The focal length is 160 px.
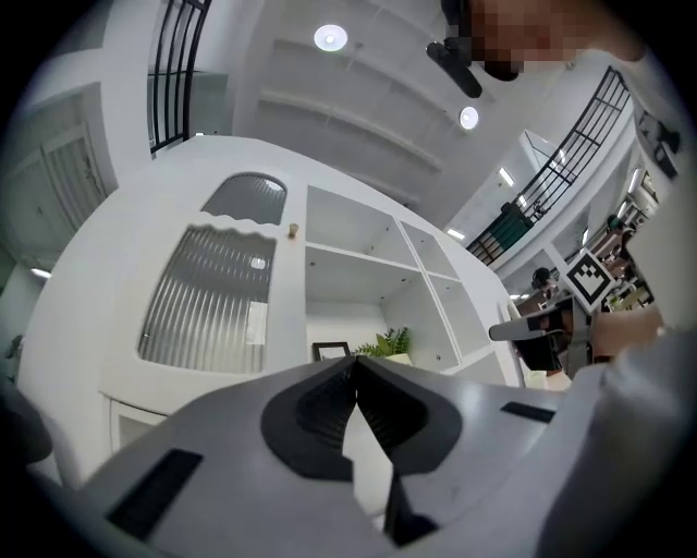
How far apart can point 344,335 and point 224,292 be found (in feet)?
1.301

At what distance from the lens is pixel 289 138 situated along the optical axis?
9.813 feet

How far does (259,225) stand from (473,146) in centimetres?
525.7

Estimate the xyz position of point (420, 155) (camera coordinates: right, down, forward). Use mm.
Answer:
(1878, -3363, 3717)

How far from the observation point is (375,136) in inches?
129.63

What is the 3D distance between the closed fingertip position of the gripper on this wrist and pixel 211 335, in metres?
0.202

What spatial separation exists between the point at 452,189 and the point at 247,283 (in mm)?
5478

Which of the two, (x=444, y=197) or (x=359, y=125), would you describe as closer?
(x=359, y=125)

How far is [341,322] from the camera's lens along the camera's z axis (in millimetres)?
551

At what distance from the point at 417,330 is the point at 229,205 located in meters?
0.623

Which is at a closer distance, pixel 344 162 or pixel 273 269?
pixel 273 269

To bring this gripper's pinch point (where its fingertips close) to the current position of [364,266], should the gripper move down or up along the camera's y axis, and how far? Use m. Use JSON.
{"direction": "up", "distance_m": 0.084}

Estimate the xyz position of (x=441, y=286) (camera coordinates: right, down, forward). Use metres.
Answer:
(0.375, 0.036, 0.642)

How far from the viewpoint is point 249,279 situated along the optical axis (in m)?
0.238

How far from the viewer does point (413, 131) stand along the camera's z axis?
3232 mm

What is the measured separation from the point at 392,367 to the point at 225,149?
80.20 inches

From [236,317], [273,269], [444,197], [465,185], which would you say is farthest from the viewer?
[444,197]

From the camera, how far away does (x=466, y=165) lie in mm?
3321

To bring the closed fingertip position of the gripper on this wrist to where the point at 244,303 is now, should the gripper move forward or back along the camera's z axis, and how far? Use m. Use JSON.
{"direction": "forward", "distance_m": 0.104}

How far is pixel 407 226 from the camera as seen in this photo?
0.735 m

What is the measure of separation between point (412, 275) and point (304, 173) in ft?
4.369

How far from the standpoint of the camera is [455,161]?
3465 millimetres

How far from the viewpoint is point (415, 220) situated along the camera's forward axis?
157.5 centimetres

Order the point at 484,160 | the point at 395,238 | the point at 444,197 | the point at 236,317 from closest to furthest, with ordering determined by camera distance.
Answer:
the point at 236,317 → the point at 395,238 → the point at 484,160 → the point at 444,197

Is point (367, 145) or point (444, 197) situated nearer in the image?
point (367, 145)

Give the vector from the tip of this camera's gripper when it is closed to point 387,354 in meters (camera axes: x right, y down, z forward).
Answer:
(0.100, 0.189, 0.371)

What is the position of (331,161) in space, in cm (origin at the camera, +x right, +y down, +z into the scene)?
(-53.3, -296.4, 368.6)
